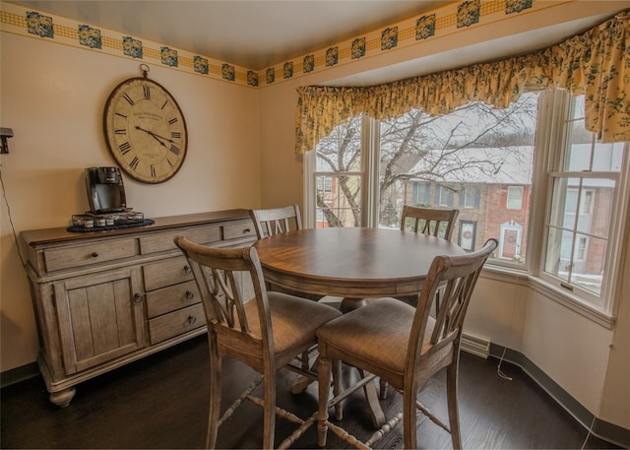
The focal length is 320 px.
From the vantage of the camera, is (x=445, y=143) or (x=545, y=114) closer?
(x=545, y=114)

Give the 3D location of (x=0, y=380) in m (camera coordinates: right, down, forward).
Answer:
(-2.00, 0.99, 2.04)

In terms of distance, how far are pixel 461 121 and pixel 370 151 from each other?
0.77 meters

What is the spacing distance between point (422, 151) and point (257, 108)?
5.66ft

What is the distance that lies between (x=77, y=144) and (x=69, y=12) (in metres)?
0.81

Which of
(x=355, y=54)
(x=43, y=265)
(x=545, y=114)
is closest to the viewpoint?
(x=43, y=265)

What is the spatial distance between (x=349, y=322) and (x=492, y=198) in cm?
161

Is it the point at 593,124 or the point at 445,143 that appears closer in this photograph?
the point at 593,124

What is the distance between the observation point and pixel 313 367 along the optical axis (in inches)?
76.9

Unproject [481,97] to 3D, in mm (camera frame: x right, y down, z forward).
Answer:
(1121, -853, 2160)

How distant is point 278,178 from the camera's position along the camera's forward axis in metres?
3.27

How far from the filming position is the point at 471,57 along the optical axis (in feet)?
6.91

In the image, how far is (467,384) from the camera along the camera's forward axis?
2.04m

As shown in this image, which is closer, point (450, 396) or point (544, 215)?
point (450, 396)

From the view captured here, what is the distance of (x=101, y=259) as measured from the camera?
76.7 inches

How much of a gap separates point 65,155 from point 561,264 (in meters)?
3.32

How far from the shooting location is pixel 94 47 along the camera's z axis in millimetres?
2229

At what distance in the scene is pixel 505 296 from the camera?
2285mm

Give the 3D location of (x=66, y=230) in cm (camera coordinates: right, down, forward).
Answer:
(-156, 4, 201)

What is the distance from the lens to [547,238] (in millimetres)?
2123

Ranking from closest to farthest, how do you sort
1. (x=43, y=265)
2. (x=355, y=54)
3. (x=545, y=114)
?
1. (x=43, y=265)
2. (x=545, y=114)
3. (x=355, y=54)

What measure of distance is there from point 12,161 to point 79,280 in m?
0.87

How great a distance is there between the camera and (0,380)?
2.04m
